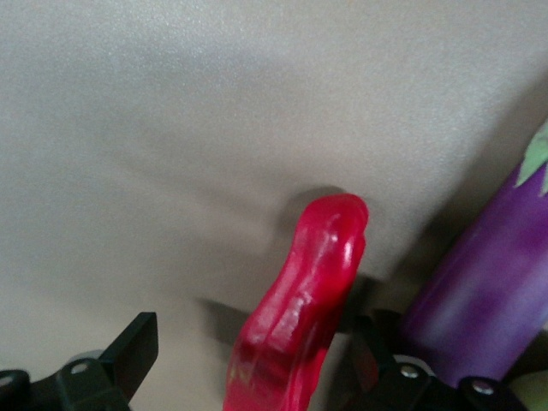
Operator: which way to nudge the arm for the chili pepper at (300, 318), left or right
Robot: right
